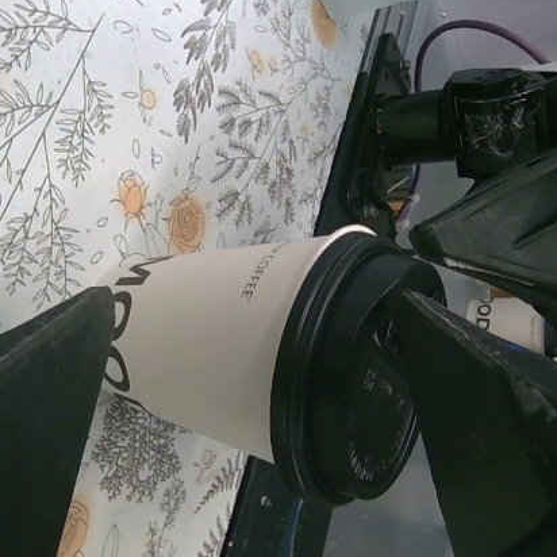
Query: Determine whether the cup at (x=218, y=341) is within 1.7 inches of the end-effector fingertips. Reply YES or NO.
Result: YES.
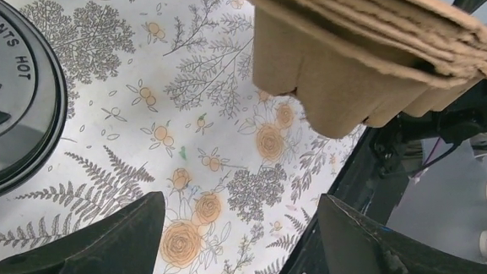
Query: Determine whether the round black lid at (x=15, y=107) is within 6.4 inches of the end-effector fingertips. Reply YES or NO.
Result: YES.
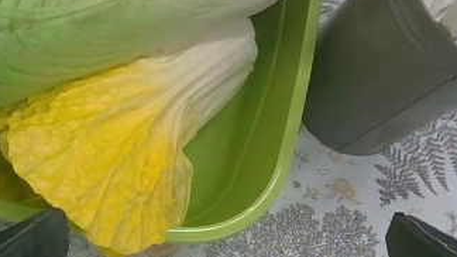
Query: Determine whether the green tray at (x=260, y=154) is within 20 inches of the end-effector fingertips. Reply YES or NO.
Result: YES.
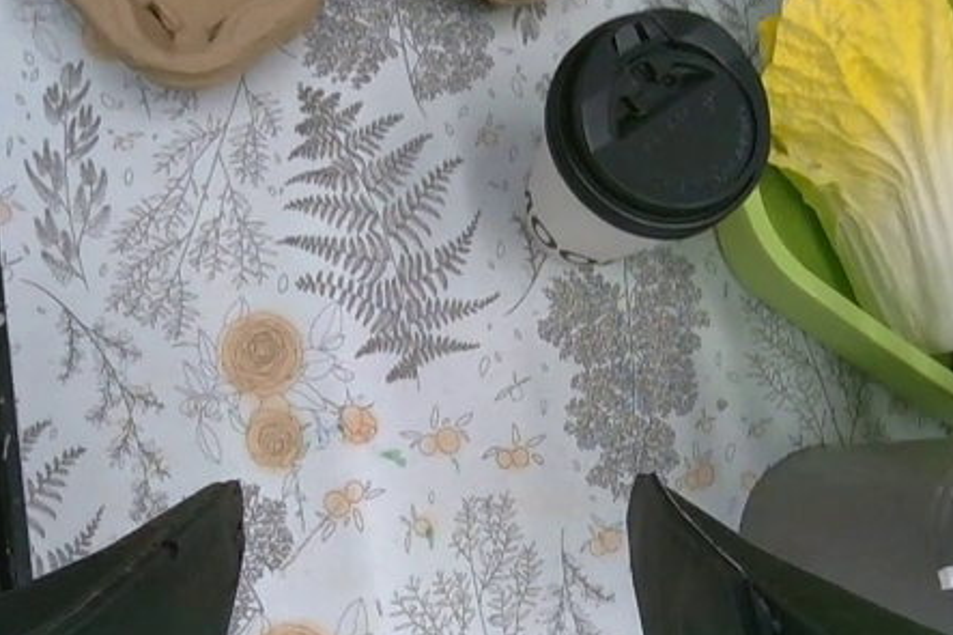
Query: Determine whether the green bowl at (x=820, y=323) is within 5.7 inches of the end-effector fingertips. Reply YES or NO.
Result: NO.
